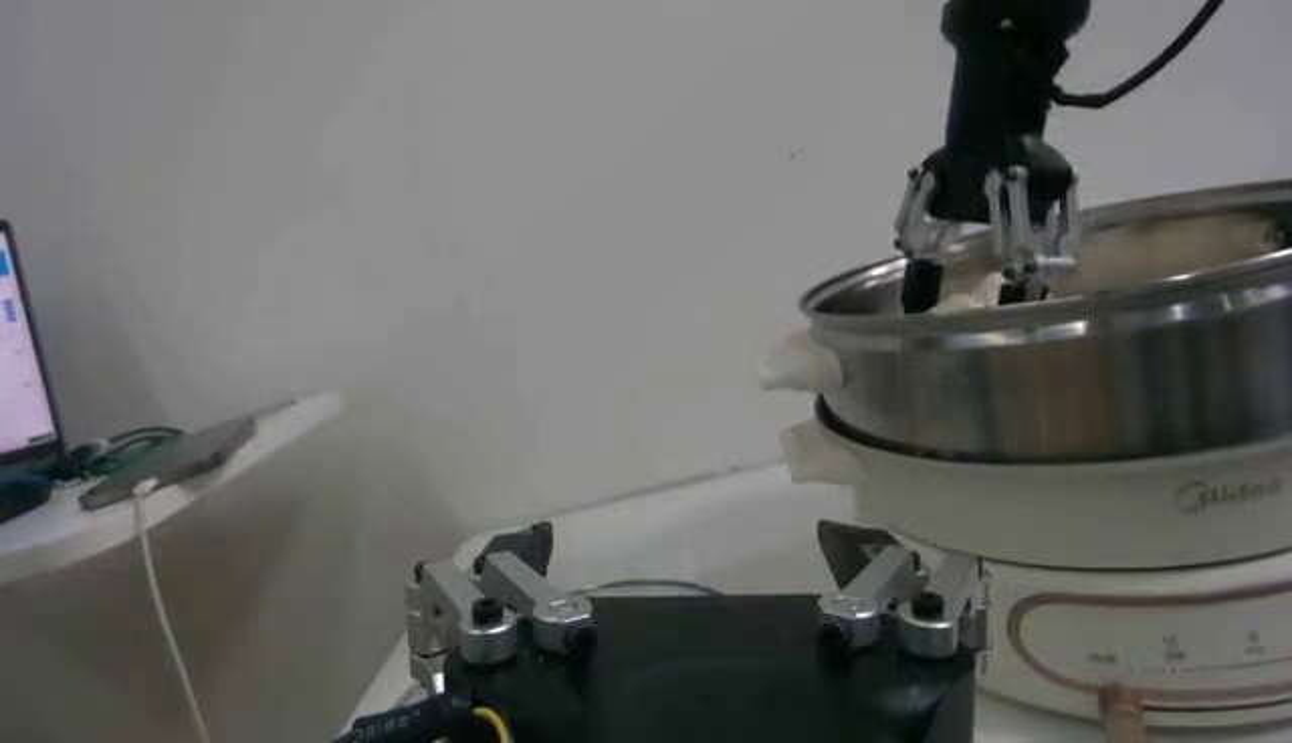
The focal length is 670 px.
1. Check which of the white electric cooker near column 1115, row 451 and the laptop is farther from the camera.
the laptop
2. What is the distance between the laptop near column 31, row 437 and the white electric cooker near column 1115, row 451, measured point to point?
roughly 93.6cm
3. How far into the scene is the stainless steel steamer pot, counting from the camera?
roughly 25.4cm
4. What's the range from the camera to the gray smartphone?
roughly 47.1cm
